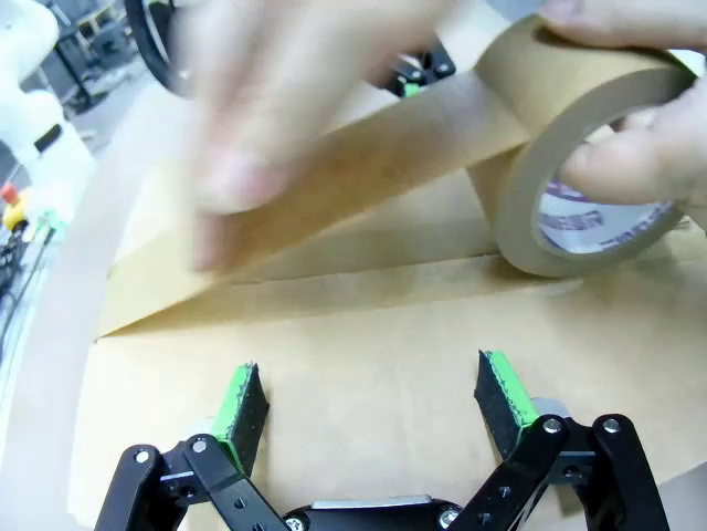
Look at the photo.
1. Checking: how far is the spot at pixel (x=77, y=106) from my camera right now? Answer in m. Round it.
2.50 metres
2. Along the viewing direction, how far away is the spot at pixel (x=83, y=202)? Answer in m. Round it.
0.43 metres
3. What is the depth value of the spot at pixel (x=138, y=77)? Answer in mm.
2574 millimetres
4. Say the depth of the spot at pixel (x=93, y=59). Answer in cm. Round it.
275 centimetres
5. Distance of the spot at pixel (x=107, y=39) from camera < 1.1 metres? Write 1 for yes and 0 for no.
0
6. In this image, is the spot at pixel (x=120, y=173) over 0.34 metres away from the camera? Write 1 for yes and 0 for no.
1
